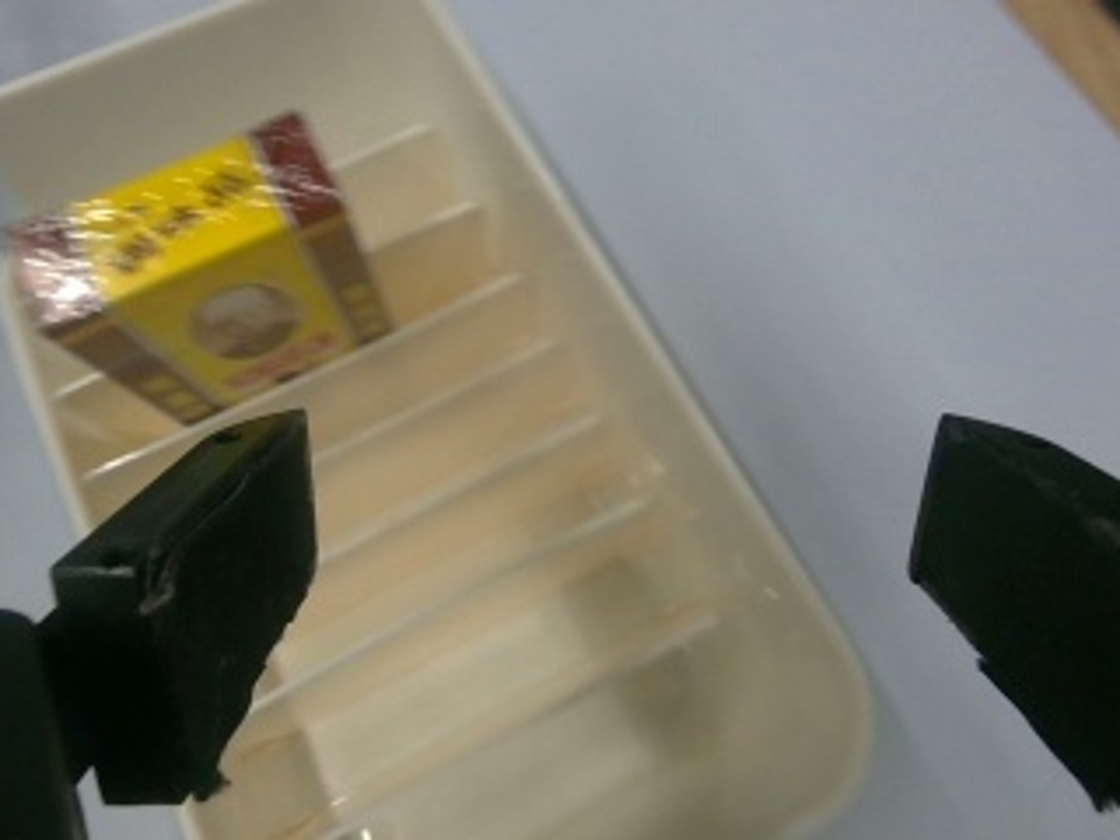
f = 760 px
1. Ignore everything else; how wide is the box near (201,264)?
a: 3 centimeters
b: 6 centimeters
b: 6 centimeters
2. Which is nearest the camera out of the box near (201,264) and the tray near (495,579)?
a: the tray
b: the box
b: the box
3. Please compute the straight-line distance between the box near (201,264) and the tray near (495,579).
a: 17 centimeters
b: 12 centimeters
b: 12 centimeters
